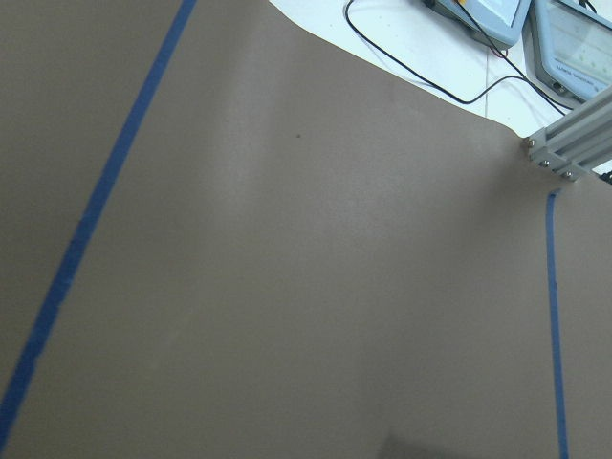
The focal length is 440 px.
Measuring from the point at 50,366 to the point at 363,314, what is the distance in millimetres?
208

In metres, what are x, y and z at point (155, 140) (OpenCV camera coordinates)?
(-0.110, -0.067, 0.323)

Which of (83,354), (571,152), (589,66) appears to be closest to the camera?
(83,354)

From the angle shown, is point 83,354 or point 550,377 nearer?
point 83,354

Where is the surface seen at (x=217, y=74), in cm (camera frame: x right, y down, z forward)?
(-7.3, -12.9, 36.4)

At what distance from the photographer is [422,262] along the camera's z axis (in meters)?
0.38

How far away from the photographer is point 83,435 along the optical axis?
24.5 cm

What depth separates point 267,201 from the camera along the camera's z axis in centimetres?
34.1

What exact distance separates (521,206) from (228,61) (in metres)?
0.32

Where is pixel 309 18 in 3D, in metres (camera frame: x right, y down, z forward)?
(0.004, -0.278, 0.578)

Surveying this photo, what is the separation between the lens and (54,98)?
305 mm

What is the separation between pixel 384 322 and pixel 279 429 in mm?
111

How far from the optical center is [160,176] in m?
0.31

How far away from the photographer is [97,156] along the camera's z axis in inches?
11.91

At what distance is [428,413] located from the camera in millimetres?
325

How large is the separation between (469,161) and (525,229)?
0.09 m

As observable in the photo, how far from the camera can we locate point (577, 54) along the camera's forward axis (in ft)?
2.47

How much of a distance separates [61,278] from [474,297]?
0.32 meters

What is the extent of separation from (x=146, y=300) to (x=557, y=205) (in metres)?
0.42

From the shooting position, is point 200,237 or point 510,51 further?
point 510,51

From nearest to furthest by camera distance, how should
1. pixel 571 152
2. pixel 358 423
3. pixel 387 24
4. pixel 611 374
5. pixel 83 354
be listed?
1. pixel 83 354
2. pixel 358 423
3. pixel 611 374
4. pixel 571 152
5. pixel 387 24

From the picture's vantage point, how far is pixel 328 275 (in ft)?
1.11
